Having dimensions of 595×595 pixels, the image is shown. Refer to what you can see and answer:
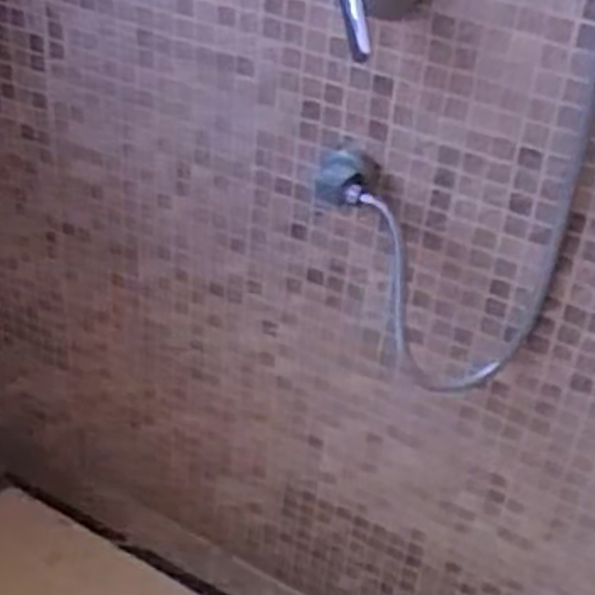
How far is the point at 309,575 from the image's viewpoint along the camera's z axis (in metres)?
1.553

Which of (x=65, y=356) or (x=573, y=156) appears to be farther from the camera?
(x=65, y=356)

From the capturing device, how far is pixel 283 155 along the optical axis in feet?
3.775

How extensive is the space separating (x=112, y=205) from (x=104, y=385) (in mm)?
336

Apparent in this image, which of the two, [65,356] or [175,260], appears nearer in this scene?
[175,260]

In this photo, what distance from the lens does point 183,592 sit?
5.075 feet

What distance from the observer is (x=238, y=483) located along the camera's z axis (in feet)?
4.997

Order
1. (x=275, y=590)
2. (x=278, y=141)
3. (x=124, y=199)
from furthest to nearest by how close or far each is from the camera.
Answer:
(x=275, y=590) → (x=124, y=199) → (x=278, y=141)

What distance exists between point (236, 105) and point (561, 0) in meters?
0.383

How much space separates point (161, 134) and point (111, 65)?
0.103m

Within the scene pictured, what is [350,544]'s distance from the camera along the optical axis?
1477 millimetres

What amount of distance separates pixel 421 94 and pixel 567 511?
54.2cm

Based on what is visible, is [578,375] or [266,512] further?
[266,512]

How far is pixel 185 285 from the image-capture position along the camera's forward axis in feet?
4.405

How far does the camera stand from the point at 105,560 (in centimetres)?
156.6

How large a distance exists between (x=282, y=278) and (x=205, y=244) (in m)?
0.109

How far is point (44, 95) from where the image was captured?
1.248m

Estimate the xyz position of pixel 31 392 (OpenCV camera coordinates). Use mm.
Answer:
(-423, 150, 1607)

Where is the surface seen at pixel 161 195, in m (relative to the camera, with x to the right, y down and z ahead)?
(-0.172, -0.129, 1.275)

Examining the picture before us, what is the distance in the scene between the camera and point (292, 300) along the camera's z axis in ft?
4.207

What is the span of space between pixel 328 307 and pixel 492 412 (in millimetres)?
232

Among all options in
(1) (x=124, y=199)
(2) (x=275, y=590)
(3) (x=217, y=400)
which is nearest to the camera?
(1) (x=124, y=199)

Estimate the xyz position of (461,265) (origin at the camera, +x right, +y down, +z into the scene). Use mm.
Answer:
(183, -37, 1143)
